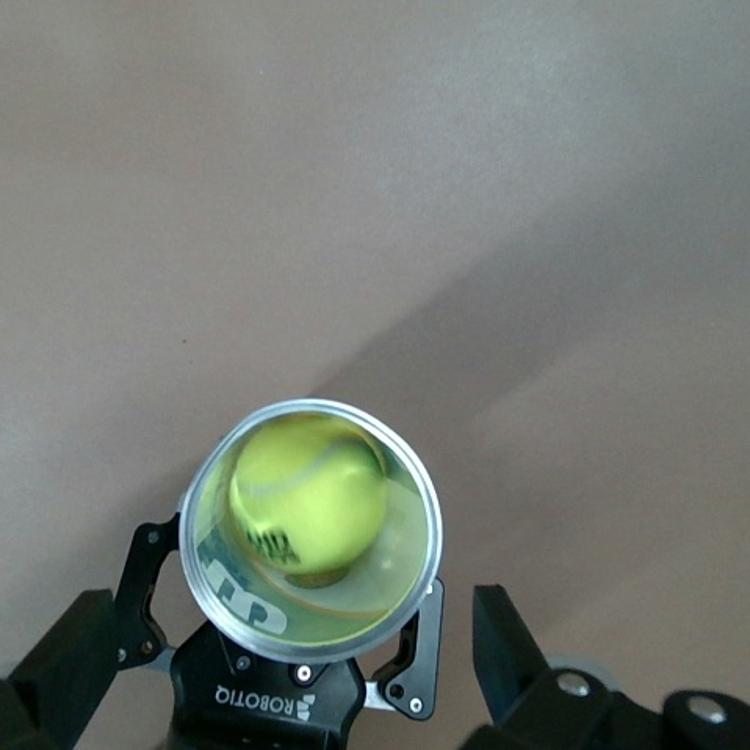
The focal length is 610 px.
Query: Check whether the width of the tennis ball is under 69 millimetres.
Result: Yes.
